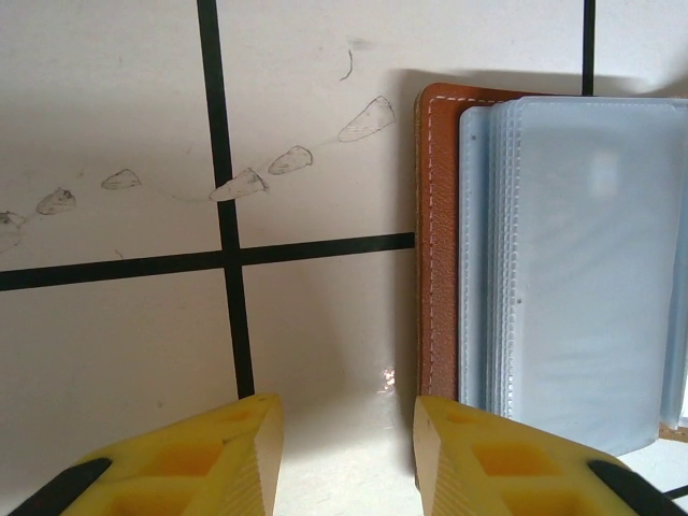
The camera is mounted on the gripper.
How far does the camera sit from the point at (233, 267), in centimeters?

9.7 centimeters.

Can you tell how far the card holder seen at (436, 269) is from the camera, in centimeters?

10.2 centimeters.

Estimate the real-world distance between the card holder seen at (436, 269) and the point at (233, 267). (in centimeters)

4.8 centimeters.

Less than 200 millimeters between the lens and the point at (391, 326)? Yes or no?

Yes.

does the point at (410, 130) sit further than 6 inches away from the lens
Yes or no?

No.

